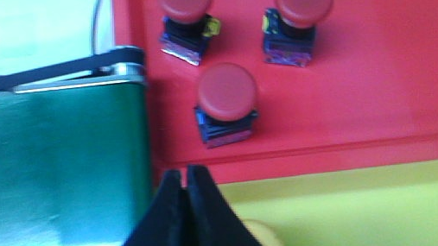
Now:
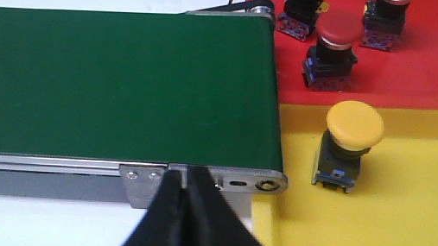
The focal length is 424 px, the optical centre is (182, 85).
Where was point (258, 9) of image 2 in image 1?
[120, 67]
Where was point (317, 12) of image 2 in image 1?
[205, 35]
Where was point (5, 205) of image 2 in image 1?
out of view
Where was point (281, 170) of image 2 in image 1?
out of view
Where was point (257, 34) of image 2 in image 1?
[120, 115]
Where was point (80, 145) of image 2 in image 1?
out of view
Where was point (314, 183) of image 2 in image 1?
out of view
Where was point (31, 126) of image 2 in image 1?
out of view
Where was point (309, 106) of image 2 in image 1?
hidden
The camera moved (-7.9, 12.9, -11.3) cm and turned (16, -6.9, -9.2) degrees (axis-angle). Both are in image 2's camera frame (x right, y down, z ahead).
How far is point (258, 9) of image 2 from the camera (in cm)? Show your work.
In image 1: (120, 67)
Lens distortion: small
Without the rotation = (120, 67) rotated by (-16, 6.9, 9.2) degrees = (165, 181)
Disparity in y = 181 - 9 = 172 px
Pixels from centre = 181 - 85 = 96 px
Depth = (focal length · move down - pixels from centre · move ahead) / disparity = (424 · 12.9 - 96 · (-11.3)) / 172 = (5469.6 - (-1084.8)) / 172 = 6554.4 / 172 = 38.1 cm
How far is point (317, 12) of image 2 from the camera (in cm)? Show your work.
In image 1: (205, 35)
Lens distortion: small
Without the rotation = (205, 35) rotated by (-16, 6.9, 9.2) degrees = (256, 163)
Disparity in y = 163 - 12 = 151 px
Pixels from centre = 163 - 85 = 78 px
Depth = (focal length · move down - pixels from centre · move ahead) / disparity = (424 · 12.9 - 78 · (-11.3)) / 151 = (5469.6 - (-881.4)) / 151 = 6351 / 151 = 42.1 cm
